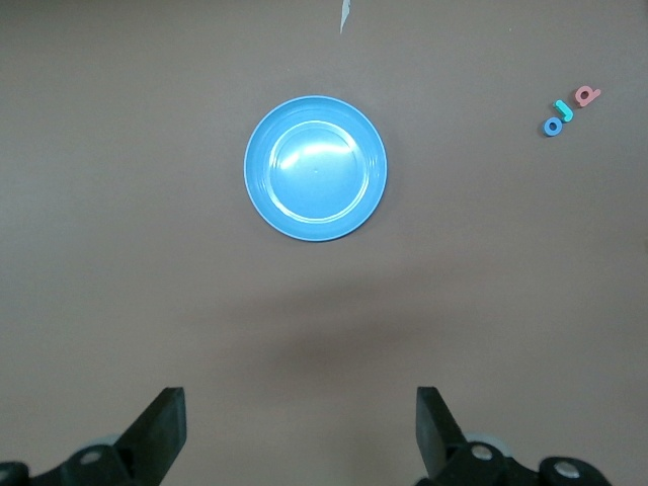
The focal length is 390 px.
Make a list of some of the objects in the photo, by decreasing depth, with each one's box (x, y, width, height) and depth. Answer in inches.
1. blue plate: [244, 96, 143, 145]; 21.9 in
2. blue plastic number: [544, 117, 19, 20]; 21.8 in
3. pink plastic number: [574, 85, 27, 22]; 21.5 in

